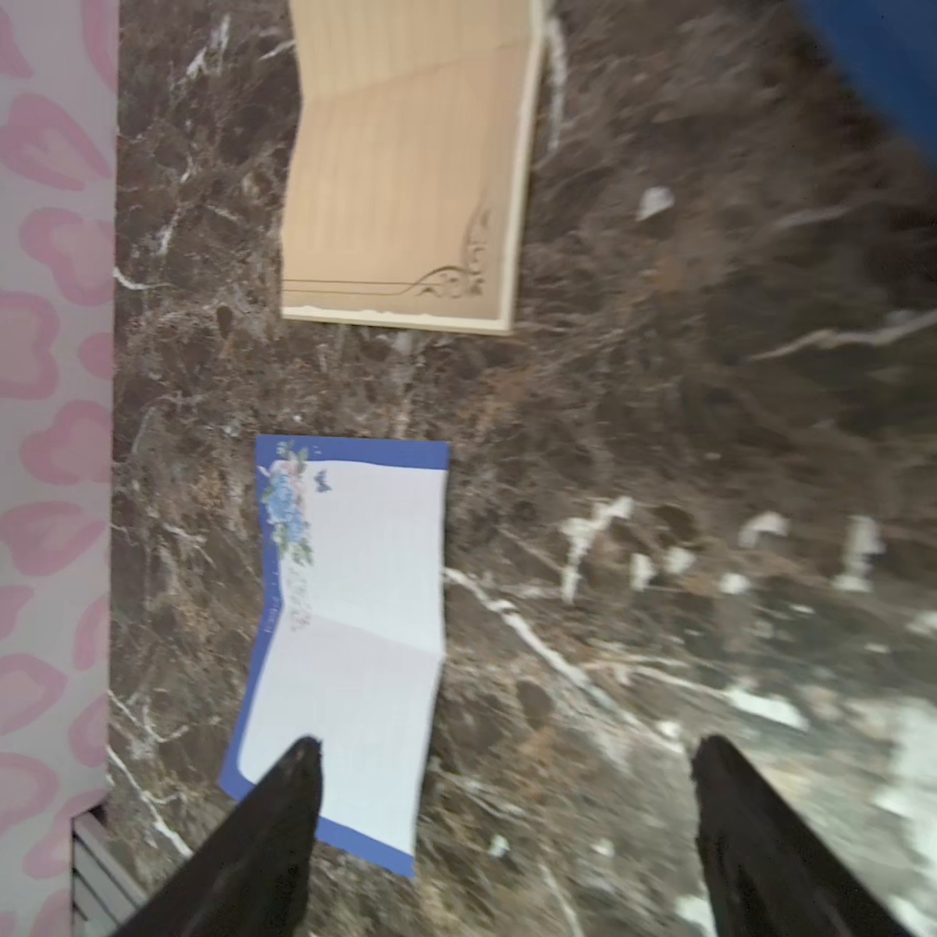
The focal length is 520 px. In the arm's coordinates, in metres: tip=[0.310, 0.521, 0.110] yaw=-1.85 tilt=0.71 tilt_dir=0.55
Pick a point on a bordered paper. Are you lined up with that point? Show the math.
Bordered paper: pixel (365, 615)
Spot straight below the gripper: (662, 632)
Gap right in the picture: about -0.137 m
Gap up in the picture: about -0.014 m (as if seen from straight overhead; perspective puts the point's pixel above the landing spot)
Picture right, in the arm's axes = (cos(yaw), sin(yaw)) = (cos(-1.85), sin(-1.85)) = (-0.276, -0.961)
Picture up, in the arm's axes = (-sin(yaw), cos(yaw)) = (0.961, -0.276)
Move = gap right * picture right + gap up * picture up = -0.137 * (-0.276, -0.961) + (-0.014) * (0.961, -0.276) = (0.024, 0.136) m
Target = tip + move = (0.310, 0.521) + (0.024, 0.136) = (0.334, 0.657) m
Length of the move = sqrt(0.024^2 + 0.136^2) = 0.138 m
Lined up (within 0.02 m)? 0.138 >= 0.02, so no
